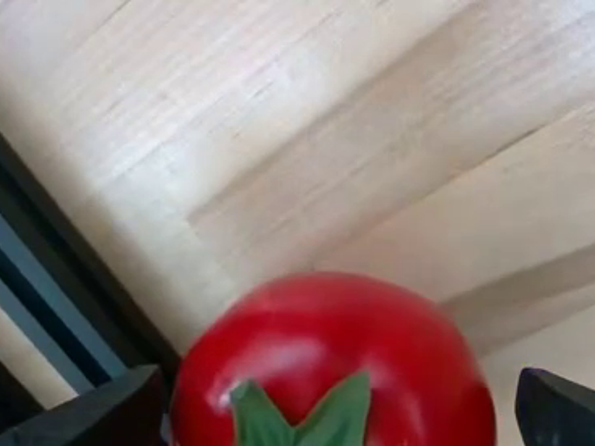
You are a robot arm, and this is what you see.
| range to the tomato near [332, 424] from gripper tips | 0.022 meters. |
